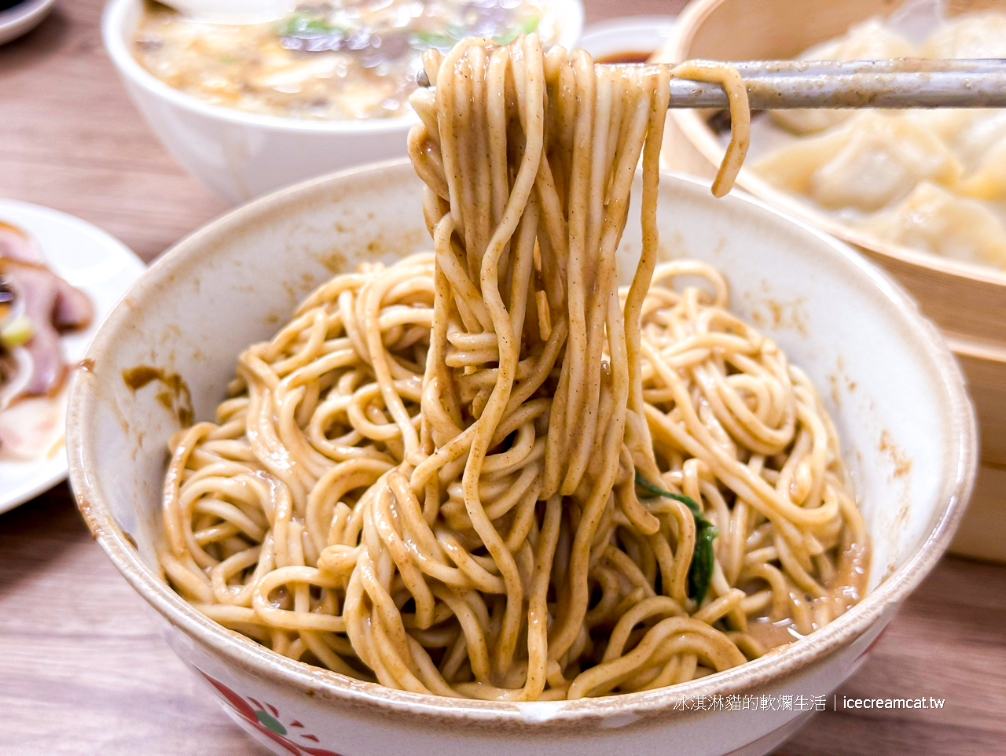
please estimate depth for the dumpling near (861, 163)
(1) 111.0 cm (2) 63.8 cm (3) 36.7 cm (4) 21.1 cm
3
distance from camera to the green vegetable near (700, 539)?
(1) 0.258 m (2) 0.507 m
1
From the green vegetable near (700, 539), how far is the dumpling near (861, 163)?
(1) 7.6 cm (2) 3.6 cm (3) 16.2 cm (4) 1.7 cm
3
